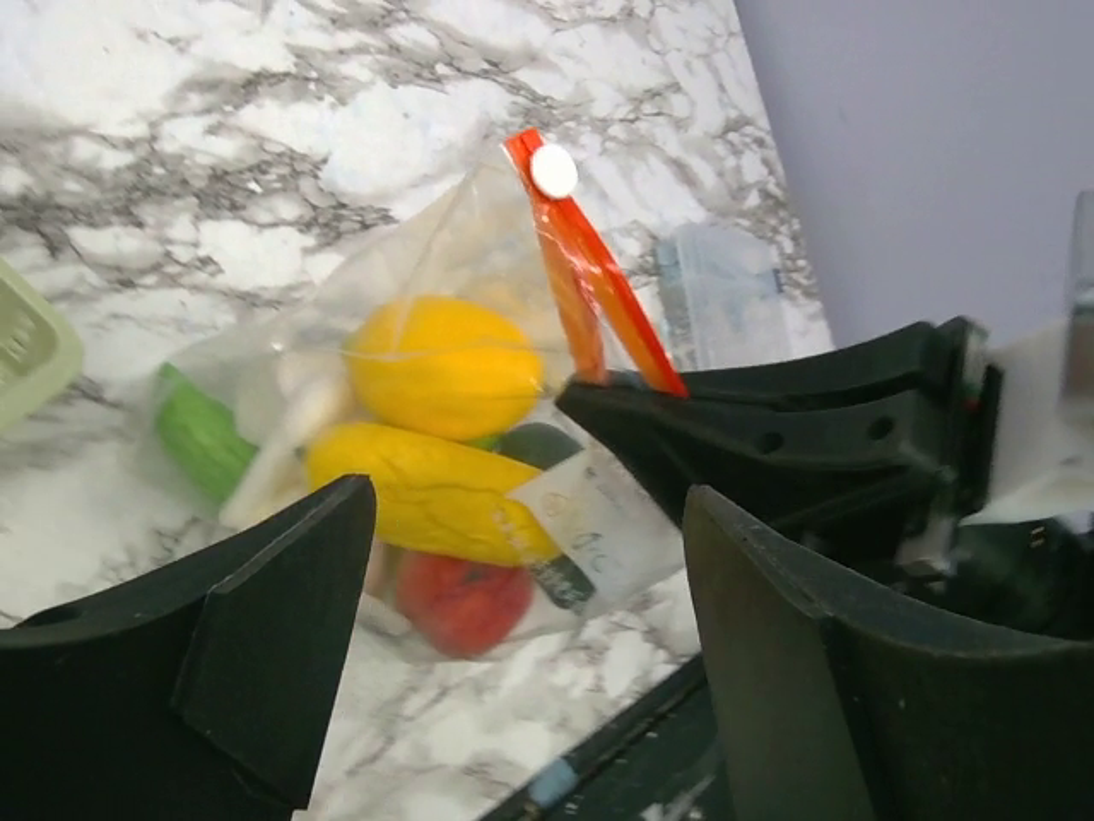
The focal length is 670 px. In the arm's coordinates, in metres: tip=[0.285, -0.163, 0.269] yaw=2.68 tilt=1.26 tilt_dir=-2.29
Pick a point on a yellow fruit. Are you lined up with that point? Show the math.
Yellow fruit: at (438, 366)
Where the gripper would land if lowered straight down: (231, 572)
Gap right in the picture: about 0.030 m
Gap up in the picture: about 0.070 m
Picture right, in the arm's axes = (cos(yaw), sin(yaw)) = (cos(2.68), sin(2.68)) = (-0.895, 0.445)
Picture up, in the arm's axes = (-sin(yaw), cos(yaw)) = (-0.445, -0.895)
Move = gap right * picture right + gap up * picture up = 0.030 * (-0.895, 0.445) + 0.070 * (-0.445, -0.895) = (-0.058, -0.049) m
Goal = tip + move = (0.285, -0.163) + (-0.058, -0.049) = (0.227, -0.212) m
Length of the move = sqrt((-0.058)^2 + (-0.049)^2) = 0.076 m
Lined up (within 0.02 m)? 0.076 >= 0.02, so no
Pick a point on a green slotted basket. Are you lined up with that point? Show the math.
Green slotted basket: at (40, 342)
Where the gripper would land if lowered straight down: (231, 572)
Gap right in the picture: about -0.096 m
Gap up in the picture: about 0.078 m
Picture right, in the arm's axes = (cos(yaw), sin(yaw)) = (cos(2.68), sin(2.68)) = (-0.895, 0.445)
Picture up, in the arm's axes = (-sin(yaw), cos(yaw)) = (-0.445, -0.895)
Move = gap right * picture right + gap up * picture up = -0.096 * (-0.895, 0.445) + 0.078 * (-0.445, -0.895) = (0.051, -0.113) m
Goal = tip + move = (0.285, -0.163) + (0.051, -0.113) = (0.336, -0.276) m
Length of the move = sqrt(0.051^2 + (-0.113)^2) = 0.124 m
Lined up (within 0.02 m)? 0.124 >= 0.02, so no
